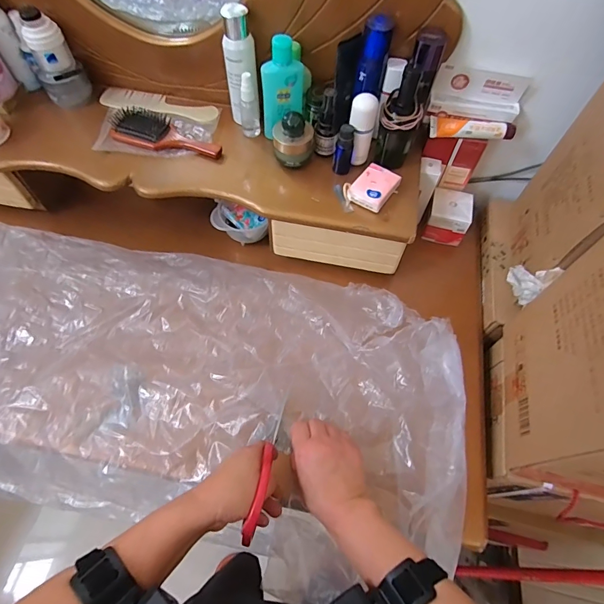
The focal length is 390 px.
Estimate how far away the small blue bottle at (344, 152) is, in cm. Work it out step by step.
Edges: (347, 124), (340, 175)
Real size ≈ 8.0 cm
Size in the image = √((347 - 340)² + (175 - 124)²) = 51 px
Distance = focal length · real size / size in the image = 390 · 8.0 / 51 = 61.2 cm
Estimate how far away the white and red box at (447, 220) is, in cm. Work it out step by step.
Edges: (458, 191), (442, 244)
Real size ≈ 10.4 cm
Size in the image = √((458 - 442)² + (244 - 191)²) = 55 px
Distance = focal length · real size / size in the image = 390 · 10.4 / 55 = 73.7 cm
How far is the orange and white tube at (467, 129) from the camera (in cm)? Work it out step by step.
Edges: (429, 126), (516, 128)
Real size ≈ 13.8 cm
Size in the image = √((516 - 429)² + (128 - 126)²) = 87 px
Distance = focal length · real size / size in the image = 390 · 13.8 / 87 = 61.9 cm
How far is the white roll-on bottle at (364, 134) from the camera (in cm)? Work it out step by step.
Edges: (364, 92), (361, 165)
Real size ≈ 11.1 cm
Size in the image = √((364 - 361)² + (165 - 92)²) = 73 px
Distance = focal length · real size / size in the image = 390 · 11.1 / 73 = 59.3 cm
